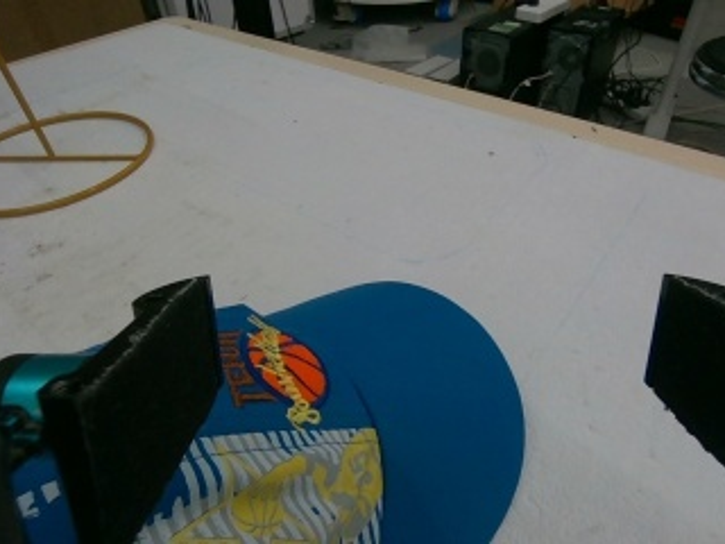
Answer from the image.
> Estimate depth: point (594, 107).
68.7 in
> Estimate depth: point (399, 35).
101.0 in
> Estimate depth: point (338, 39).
100.6 in
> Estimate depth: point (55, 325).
10.6 in
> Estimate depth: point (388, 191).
13.6 in
